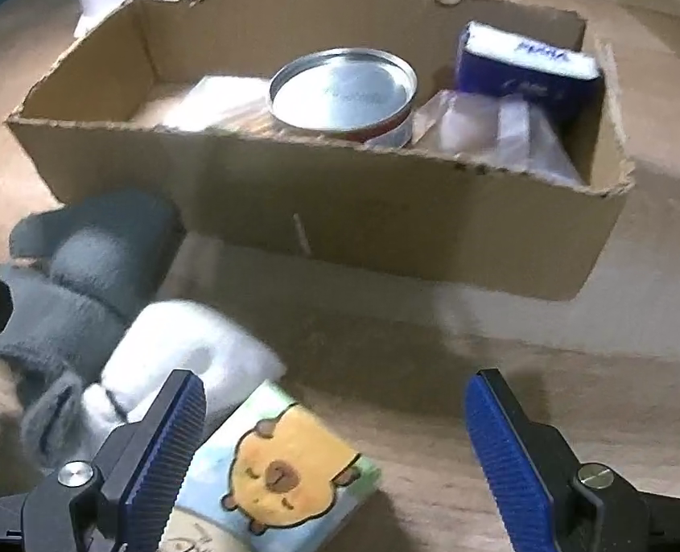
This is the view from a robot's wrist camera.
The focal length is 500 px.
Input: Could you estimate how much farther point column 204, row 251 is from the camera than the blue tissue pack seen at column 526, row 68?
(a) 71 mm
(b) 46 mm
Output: b
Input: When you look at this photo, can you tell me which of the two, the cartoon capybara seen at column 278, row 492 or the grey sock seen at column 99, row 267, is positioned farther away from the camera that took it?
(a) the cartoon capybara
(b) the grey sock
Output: b
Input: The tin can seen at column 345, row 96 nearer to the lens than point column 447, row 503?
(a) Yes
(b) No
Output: b
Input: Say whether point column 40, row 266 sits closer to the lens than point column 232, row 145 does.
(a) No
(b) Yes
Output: a
